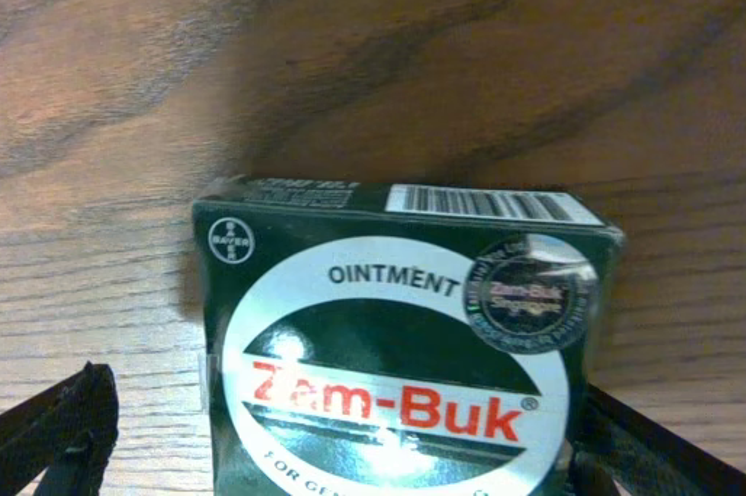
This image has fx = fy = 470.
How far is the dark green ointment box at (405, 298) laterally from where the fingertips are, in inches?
right by 0.5

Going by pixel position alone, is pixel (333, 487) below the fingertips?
yes

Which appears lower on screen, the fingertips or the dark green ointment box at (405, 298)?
the fingertips

